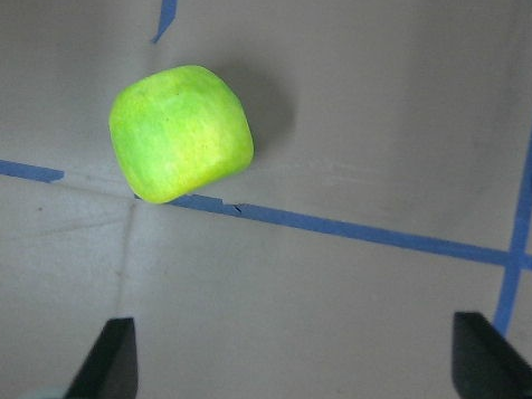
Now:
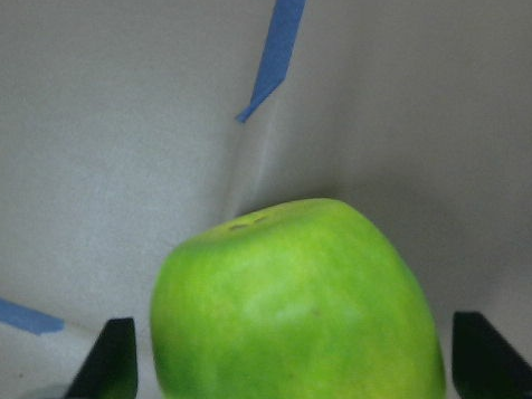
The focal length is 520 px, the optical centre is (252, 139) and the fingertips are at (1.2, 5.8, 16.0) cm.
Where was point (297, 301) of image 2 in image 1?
[170, 92]
